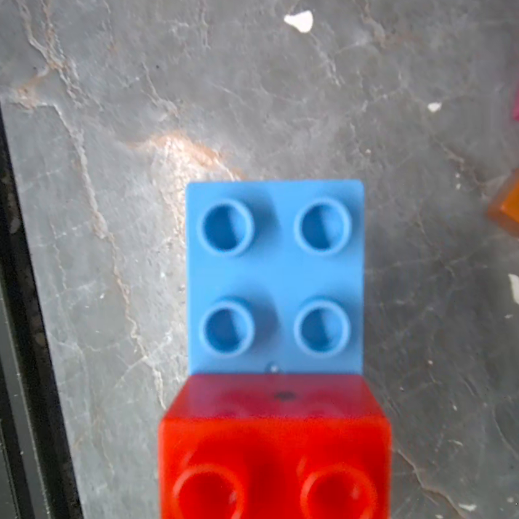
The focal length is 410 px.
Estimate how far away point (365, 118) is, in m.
0.15
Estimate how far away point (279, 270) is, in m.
0.07
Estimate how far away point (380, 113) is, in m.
0.14
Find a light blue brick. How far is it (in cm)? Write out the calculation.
Pixel: (273, 279)
Opposite edges: (187, 277), (363, 277)
Apparent size = 363 − 187 = 176 px
Physical size ≈ 3.1 cm
Depth = focal length × physical size / apparent size = 410 × 3.1 / 176 = 7.2 cm
